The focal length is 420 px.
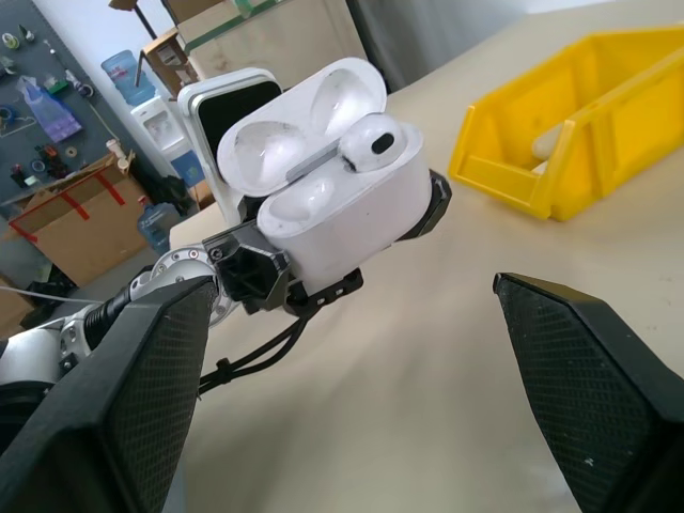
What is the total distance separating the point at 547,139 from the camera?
33.7cm

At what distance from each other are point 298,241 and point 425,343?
6.55 inches

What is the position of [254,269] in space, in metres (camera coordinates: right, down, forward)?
(-0.031, 0.005, 0.161)

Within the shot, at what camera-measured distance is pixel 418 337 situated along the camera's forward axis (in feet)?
0.946

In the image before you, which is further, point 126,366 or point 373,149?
point 373,149

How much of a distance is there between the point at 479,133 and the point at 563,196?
0.342 ft

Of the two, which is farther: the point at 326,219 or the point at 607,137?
the point at 607,137

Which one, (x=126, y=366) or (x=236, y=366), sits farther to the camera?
(x=236, y=366)

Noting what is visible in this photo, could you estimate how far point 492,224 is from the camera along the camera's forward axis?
34.3cm

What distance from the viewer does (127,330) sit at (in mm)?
69

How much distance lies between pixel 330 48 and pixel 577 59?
670 millimetres

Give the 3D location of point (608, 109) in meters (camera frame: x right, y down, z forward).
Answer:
(0.175, -0.095, 0.269)

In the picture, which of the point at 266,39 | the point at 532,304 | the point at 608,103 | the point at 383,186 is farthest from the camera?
the point at 266,39

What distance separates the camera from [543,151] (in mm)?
341

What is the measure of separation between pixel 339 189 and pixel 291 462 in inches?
7.61

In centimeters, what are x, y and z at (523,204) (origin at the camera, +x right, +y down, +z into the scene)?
(13.6, -3.8, 30.5)

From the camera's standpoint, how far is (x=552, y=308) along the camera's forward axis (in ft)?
0.259

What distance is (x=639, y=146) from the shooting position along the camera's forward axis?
0.298 metres

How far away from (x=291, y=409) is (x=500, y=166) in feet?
0.786

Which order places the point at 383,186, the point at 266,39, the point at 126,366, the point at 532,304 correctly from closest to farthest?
the point at 126,366, the point at 532,304, the point at 383,186, the point at 266,39

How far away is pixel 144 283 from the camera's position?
26.8 cm

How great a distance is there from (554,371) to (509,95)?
354mm

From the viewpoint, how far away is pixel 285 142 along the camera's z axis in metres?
0.168
